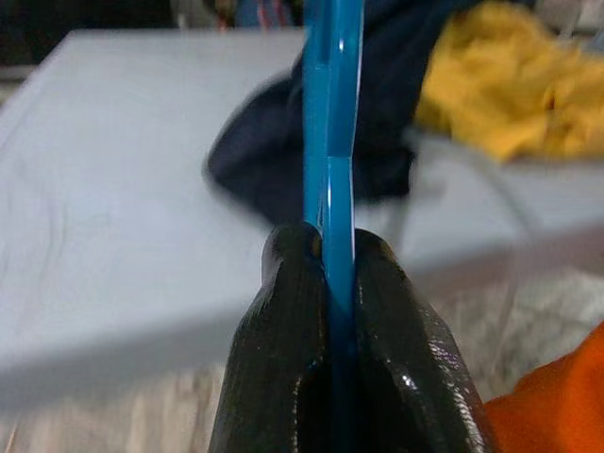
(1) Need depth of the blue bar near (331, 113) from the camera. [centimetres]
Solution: 8.0 cm.
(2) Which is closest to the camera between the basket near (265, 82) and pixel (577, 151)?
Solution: I can't find the basket in this picture.
